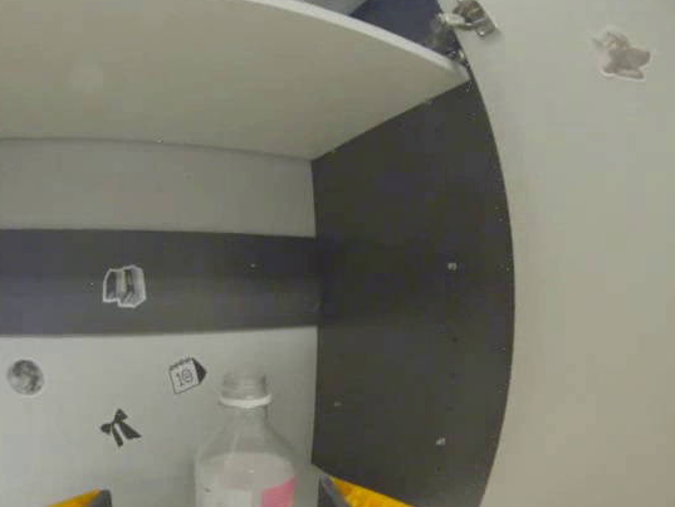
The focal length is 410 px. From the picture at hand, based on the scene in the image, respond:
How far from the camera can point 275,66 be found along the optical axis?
28.8 centimetres

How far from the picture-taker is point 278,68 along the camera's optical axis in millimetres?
292

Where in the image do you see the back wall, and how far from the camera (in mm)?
[103, 422], 323 mm

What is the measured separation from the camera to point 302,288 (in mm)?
482

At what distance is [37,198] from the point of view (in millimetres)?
313

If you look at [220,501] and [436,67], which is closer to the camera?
[220,501]

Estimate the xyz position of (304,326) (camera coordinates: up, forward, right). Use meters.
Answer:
(-0.099, 0.477, -0.038)

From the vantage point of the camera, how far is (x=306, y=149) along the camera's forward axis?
18.74 inches

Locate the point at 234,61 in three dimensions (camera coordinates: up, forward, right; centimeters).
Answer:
(17.1, 27.3, -6.6)

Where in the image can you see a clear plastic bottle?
(244, 503)

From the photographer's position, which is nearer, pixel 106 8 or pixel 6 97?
pixel 106 8

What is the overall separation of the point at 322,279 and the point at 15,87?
40.2 cm

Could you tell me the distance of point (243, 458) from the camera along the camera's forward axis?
0.605 feet

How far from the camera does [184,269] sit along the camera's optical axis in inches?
15.69

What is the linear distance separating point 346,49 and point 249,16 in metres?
0.081

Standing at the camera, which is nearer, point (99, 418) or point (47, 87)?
point (47, 87)

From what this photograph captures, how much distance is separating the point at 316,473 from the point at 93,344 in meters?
0.321

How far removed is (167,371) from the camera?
372 mm

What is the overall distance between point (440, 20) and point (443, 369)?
34.0 cm
